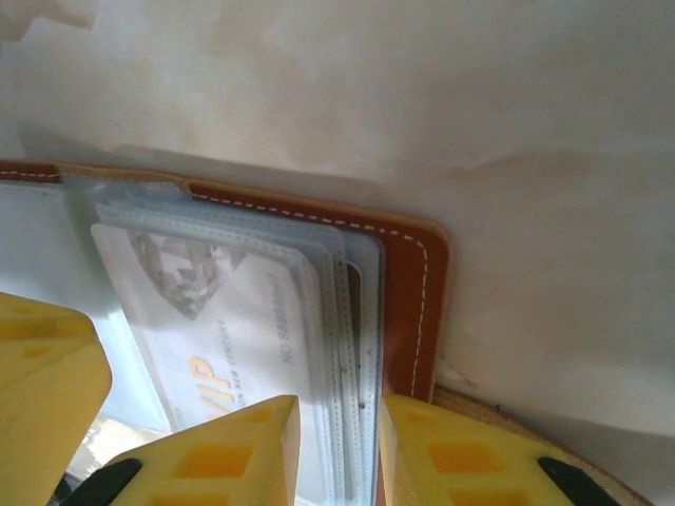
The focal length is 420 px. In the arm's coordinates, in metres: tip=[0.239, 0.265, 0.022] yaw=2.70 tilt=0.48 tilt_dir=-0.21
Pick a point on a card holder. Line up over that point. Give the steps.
Card holder: at (416, 266)
Going straight down, the gripper lands at: (346, 403)
Gap right in the image ≈ 0.011 m
Gap up in the image ≈ 0.037 m
Image right, in the arm's axes = (cos(yaw), sin(yaw)) = (cos(2.70), sin(2.70)) = (-0.904, 0.427)
Image up, in the arm's axes = (-sin(yaw), cos(yaw)) = (-0.427, -0.904)
Move = gap right × image right + gap up × image up = 0.011 × (-0.904, 0.427) + 0.037 × (-0.427, -0.904) = (-0.026, -0.029) m
Goal = tip + move = (0.239, 0.265) + (-0.026, -0.029) = (0.213, 0.236) m
Length of the move = √((-0.026)² + (-0.029)²) = 0.039 m
Already lined up (within 0.02 m)? 0.039 ≥ 0.02, so no
